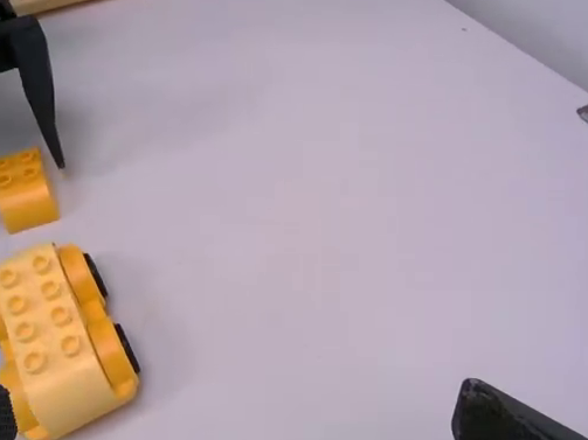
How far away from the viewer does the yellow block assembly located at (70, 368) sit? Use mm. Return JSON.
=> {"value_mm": 195}
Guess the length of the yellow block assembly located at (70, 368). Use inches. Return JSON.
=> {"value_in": 3}
